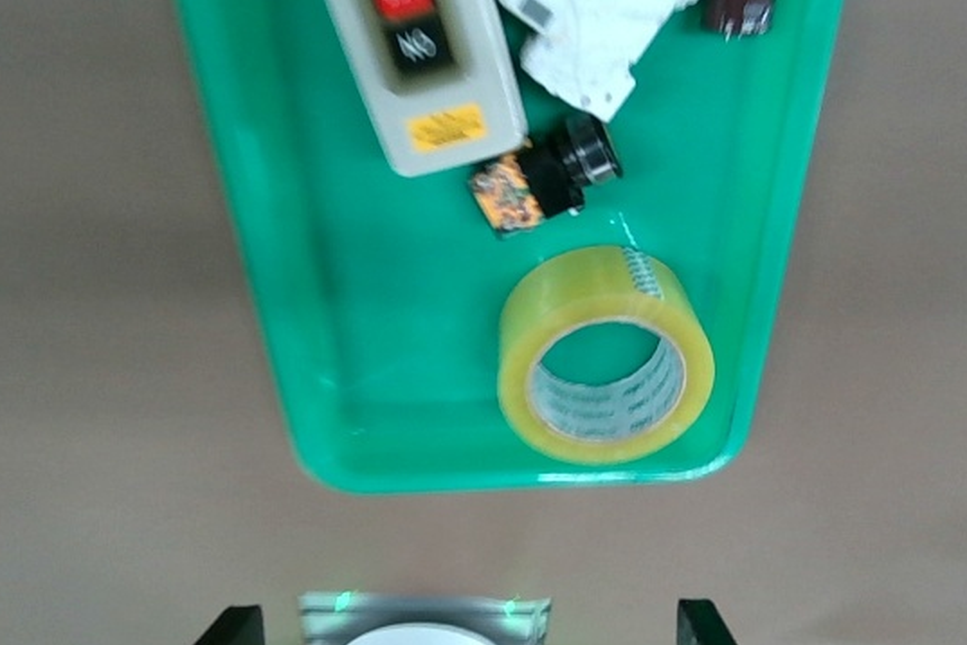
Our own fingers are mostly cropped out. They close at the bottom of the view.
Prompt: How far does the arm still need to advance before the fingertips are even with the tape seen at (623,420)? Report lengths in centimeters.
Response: Something like 22.8 cm.

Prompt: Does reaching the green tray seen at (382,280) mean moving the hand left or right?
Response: Left for the green tray seen at (382,280).

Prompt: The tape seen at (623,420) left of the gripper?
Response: no

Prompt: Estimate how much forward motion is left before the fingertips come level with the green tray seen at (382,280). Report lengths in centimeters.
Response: Looks like 21.6 cm.

